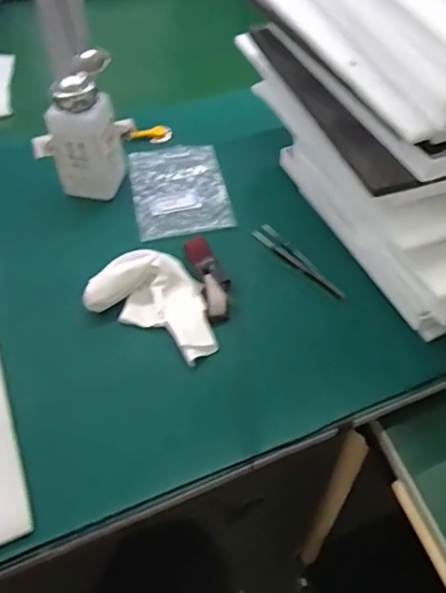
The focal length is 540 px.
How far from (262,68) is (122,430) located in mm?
360

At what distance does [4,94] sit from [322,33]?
1.533ft

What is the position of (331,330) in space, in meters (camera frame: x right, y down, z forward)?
(0.098, 0.029, 0.480)

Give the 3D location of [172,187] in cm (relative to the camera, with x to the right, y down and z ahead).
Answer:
(-5.4, -12.0, 59.0)

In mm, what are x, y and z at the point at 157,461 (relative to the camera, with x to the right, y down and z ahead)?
(-49, 126, 435)

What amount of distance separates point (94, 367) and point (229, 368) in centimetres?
11.3

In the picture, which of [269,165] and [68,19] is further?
[269,165]

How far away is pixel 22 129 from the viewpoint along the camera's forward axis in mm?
673

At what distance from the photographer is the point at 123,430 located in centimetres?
44.5

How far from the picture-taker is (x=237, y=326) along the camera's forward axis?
18.93 inches

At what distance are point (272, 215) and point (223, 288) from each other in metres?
0.11

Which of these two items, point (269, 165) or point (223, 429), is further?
point (269, 165)

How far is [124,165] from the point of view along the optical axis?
0.59 meters

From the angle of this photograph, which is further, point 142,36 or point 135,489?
point 142,36

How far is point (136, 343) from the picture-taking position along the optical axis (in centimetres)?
47.8

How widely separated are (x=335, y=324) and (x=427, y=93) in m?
0.22

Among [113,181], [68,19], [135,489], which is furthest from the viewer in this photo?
[113,181]

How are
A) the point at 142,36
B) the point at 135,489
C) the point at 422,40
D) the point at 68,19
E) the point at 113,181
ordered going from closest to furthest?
1. the point at 422,40
2. the point at 135,489
3. the point at 68,19
4. the point at 113,181
5. the point at 142,36

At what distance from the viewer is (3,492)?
397mm

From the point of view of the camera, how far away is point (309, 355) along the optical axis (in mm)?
473

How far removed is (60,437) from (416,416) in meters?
0.29

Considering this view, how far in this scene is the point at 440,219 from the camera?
15.80 inches

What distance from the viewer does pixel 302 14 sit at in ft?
1.41
